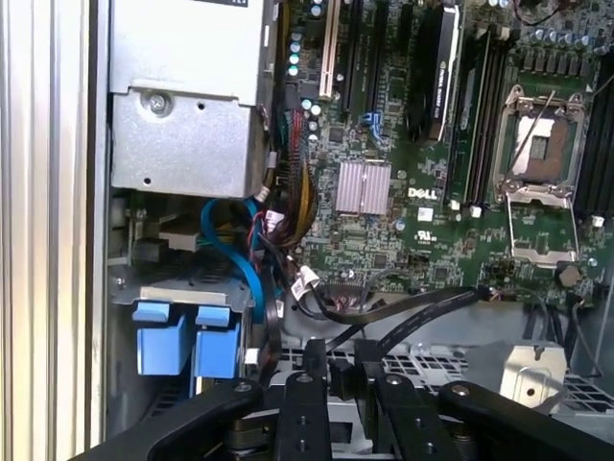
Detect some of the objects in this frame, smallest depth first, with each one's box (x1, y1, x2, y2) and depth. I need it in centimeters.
1. silver metal power supply: [110, 0, 277, 198]; 17.0 cm
2. blue cable: [201, 199, 265, 323]; 24.3 cm
3. black cable: [258, 268, 282, 386]; 24.5 cm
4. black RAM slot: [444, 39, 479, 200]; 30.3 cm
5. black RAM slot: [341, 0, 363, 113]; 30.3 cm
6. black RAM slot: [366, 1, 389, 112]; 30.7 cm
7. black RAM slot: [465, 36, 508, 206]; 31.9 cm
8. green motherboard: [292, 0, 614, 305]; 33.1 cm
9. CPU socket: [492, 85, 585, 268]; 33.3 cm
10. black cable: [326, 300, 387, 352]; 33.4 cm
11. black cable: [312, 287, 483, 326]; 34.1 cm
12. black cable: [358, 269, 412, 312]; 34.3 cm
13. black cable: [570, 303, 604, 378]; 35.6 cm
14. black cable: [499, 287, 551, 341]; 36.0 cm

